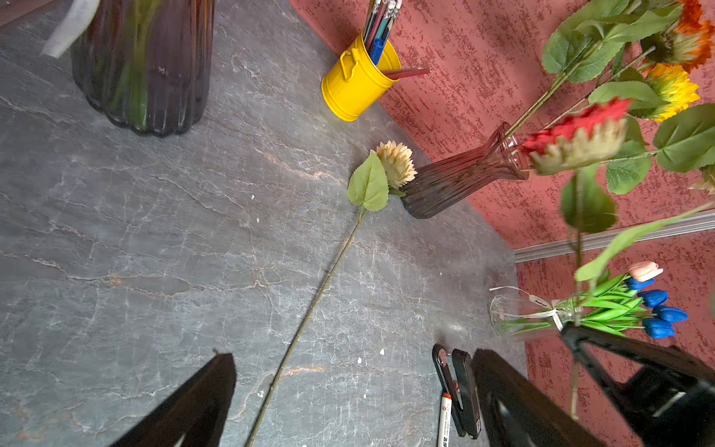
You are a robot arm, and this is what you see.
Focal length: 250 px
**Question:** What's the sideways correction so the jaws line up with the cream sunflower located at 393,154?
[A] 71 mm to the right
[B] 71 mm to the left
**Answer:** A

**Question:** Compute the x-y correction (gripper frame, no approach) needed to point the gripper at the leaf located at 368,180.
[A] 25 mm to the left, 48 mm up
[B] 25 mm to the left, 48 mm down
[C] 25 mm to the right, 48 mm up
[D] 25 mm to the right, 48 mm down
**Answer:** D

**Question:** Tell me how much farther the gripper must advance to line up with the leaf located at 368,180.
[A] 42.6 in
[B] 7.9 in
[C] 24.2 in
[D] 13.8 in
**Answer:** D

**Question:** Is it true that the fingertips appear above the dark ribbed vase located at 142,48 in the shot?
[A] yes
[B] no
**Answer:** B

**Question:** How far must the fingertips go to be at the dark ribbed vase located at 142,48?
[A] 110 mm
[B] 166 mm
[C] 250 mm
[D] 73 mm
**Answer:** C

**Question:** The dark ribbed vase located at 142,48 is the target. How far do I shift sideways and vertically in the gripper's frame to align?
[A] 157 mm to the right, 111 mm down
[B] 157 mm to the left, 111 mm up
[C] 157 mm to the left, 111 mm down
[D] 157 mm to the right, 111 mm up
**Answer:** B

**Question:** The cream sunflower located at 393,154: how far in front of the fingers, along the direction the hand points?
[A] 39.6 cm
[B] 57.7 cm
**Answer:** A

